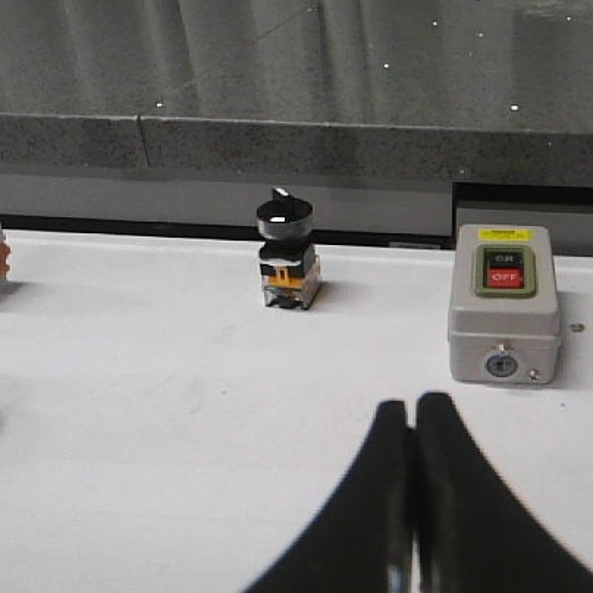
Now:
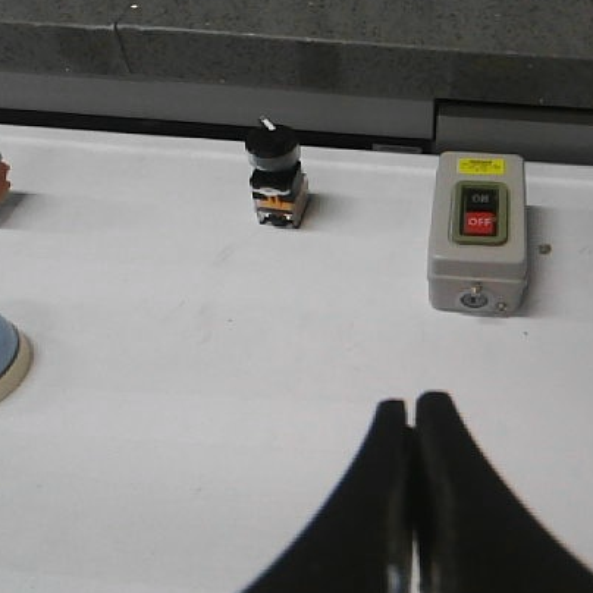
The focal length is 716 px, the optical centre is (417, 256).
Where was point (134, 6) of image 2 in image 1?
[159, 105]
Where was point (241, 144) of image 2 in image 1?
[254, 241]
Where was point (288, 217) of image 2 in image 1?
[297, 298]
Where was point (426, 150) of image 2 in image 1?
[445, 246]
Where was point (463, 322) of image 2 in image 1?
[490, 394]
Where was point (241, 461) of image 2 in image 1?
[220, 537]
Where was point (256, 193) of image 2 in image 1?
[264, 265]
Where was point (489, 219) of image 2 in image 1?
[515, 275]
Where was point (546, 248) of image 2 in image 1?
[580, 327]
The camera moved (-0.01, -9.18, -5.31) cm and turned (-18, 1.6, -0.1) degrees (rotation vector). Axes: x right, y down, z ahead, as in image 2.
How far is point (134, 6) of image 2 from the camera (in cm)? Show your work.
Match in image 1: (159, 105)
Lens distortion: small
Corrected for the turn = (159, 105) rotated by (18, -1.6, 0.1) degrees = (101, -160)
Disparity in y = -160 - 6 = -166 px
Pixels from centre = -160 - 256 = -416 px
Depth = (focal length * move down - pixels from centre * move ahead) / disparity = (716 * (-9.18) - (-416) * (-5.31)) / (-166) = (-6572.88 - 2208.96) / (-166) = -8781.84 / (-166) = 52.9 cm
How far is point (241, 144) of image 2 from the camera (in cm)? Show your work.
Match in image 1: (254, 241)
Lens distortion: small
Corrected for the turn = (254, 241) rotated by (18, -1.6, 0.1) degrees = (223, 5)
Disparity in y = 5 - 144 = -139 px
Pixels from centre = 5 - 256 = -251 px
Depth = (focal length * move down - pixels from centre * move ahead) / disparity = (716 * (-9.18) - (-251) * (-5.31)) / (-139) = (-6572.88 - 1332.81) / (-139) = -7905.69 / (-139) = 56.9 cm
